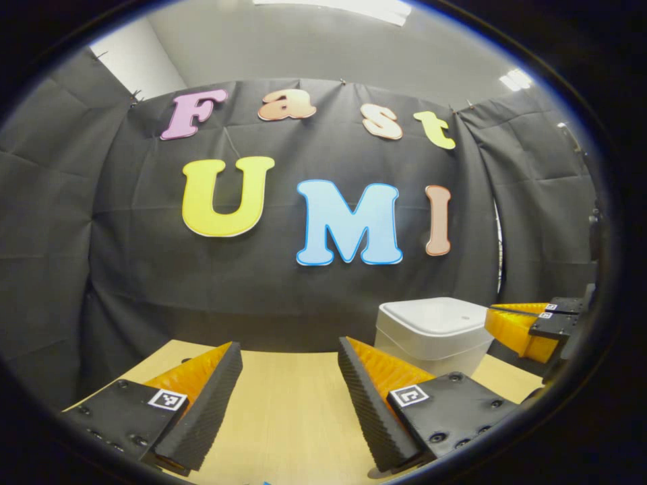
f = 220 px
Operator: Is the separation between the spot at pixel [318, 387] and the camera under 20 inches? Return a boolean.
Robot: true
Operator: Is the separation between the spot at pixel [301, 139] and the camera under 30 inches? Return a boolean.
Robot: true
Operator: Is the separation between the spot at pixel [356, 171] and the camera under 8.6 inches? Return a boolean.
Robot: false
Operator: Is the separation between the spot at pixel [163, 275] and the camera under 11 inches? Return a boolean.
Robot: false
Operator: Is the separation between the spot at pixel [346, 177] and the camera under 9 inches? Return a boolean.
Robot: false
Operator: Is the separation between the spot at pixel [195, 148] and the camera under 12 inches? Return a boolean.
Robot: false
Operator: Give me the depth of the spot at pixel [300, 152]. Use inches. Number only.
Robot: 20.3
